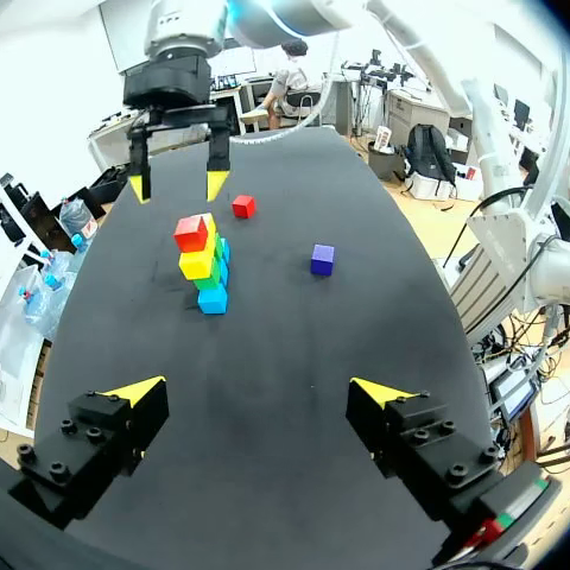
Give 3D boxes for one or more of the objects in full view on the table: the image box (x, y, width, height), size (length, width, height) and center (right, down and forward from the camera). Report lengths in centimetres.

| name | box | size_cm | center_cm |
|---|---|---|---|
| purple cube | [311, 245, 24, 31] | [3.0, 3.0, 3.1] | [5.3, -3.2, 35.6] |

